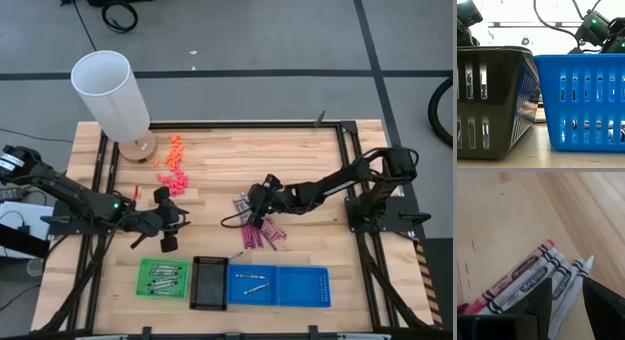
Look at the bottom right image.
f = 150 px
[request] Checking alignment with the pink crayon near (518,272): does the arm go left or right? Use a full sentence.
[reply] With respect to the fingers, the pink crayon near (518,272) is located on the left.
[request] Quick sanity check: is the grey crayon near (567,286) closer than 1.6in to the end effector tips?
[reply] Yes.
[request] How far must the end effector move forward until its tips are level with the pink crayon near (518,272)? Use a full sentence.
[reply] In the gripper's forward direction, the gap from the tips to the pink crayon near (518,272) measures 0.023m.
